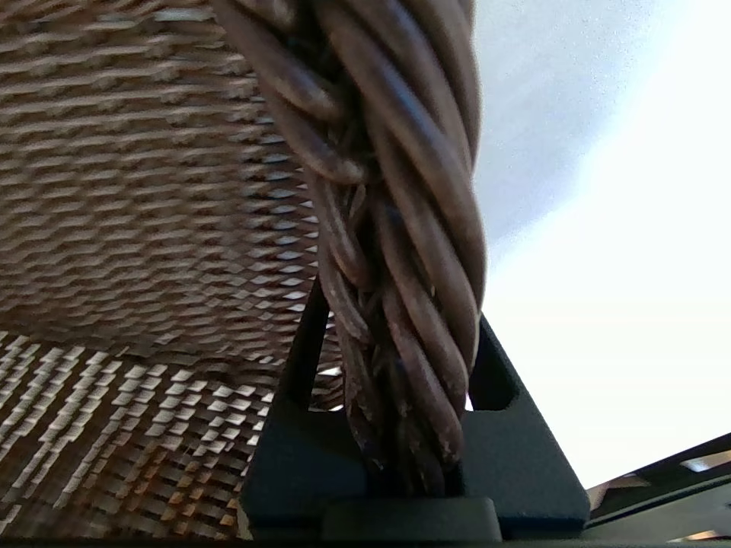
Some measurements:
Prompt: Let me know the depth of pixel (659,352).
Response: 0.275 m or so.

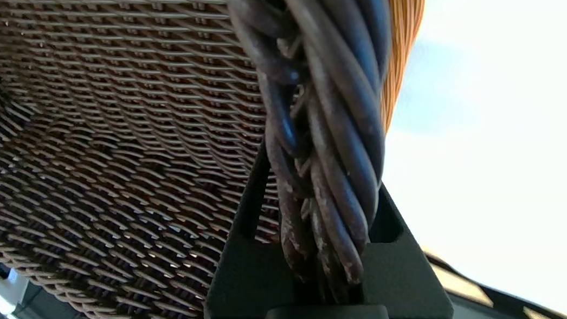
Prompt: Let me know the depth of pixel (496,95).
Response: 0.229 m or so.

